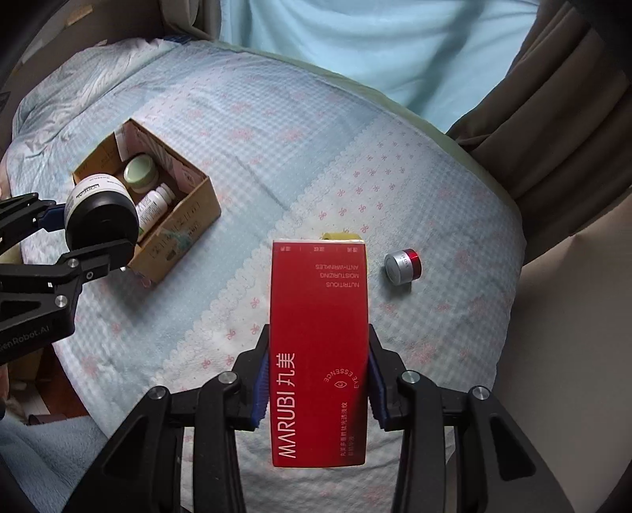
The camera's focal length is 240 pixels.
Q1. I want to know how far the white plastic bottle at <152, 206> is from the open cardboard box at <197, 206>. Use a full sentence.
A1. The segment joining the white plastic bottle at <152, 206> and the open cardboard box at <197, 206> has a length of 0.106 m.

